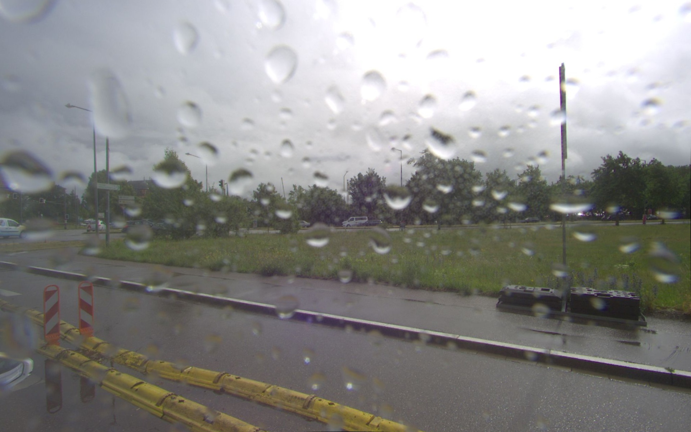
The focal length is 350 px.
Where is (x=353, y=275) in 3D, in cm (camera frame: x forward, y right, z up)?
(816, 18, -118)

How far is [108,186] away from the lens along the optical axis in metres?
16.9

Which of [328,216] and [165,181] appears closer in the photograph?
[165,181]

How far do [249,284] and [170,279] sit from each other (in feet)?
7.97

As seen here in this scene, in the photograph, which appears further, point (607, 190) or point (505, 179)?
point (505, 179)

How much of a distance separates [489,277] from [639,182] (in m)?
56.6

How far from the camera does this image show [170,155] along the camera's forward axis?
2440 cm

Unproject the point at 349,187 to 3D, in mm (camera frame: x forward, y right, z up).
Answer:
(69119, 771, 6542)

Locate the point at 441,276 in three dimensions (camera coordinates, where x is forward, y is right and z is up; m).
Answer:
(7.27, 1.97, -1.06)

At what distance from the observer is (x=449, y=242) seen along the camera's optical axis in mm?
22240

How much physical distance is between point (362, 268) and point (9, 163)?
19.9 meters

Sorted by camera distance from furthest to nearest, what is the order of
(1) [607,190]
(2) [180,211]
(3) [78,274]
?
(1) [607,190]
(2) [180,211]
(3) [78,274]

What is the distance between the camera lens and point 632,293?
5.37m

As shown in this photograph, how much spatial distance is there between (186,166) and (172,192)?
2423mm

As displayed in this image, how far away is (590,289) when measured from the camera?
5.67 m

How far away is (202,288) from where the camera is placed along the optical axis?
767cm

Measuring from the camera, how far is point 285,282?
804 centimetres

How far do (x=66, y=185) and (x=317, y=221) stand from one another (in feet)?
176

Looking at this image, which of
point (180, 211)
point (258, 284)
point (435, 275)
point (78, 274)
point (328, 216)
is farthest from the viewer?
point (328, 216)

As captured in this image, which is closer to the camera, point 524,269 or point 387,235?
point 524,269

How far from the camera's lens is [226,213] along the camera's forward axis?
25.5 m

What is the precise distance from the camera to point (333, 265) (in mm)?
9789

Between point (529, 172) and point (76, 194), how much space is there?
8287 centimetres
